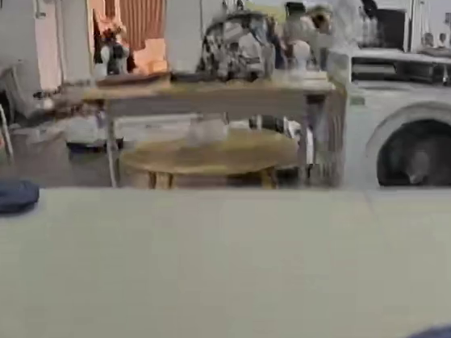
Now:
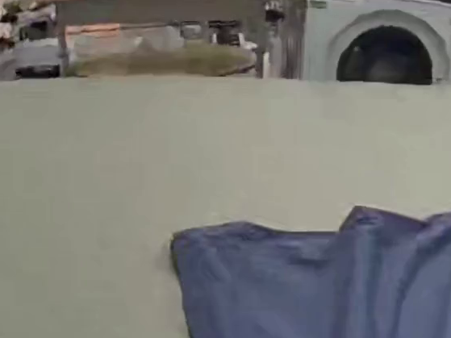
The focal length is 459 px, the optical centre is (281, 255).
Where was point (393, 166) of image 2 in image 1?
[419, 302]
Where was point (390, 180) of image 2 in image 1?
[414, 321]
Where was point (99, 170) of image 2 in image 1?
[146, 312]
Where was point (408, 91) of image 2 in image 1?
[442, 197]
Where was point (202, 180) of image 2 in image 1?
[239, 327]
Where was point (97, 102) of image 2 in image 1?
[143, 223]
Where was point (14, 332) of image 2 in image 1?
out of view
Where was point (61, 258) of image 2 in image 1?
out of view
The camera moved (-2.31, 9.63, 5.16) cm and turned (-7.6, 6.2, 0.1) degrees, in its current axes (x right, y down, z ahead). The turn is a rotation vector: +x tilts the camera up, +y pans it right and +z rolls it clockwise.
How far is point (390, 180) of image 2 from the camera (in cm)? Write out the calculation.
In image 1: (414, 321)
Lens distortion: too large to triangulate
Depth by eye ≈ 53.2 cm
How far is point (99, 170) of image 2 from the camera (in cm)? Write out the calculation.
In image 1: (146, 312)
Lens distortion: too large to triangulate
Depth by eye ≈ 49.6 cm
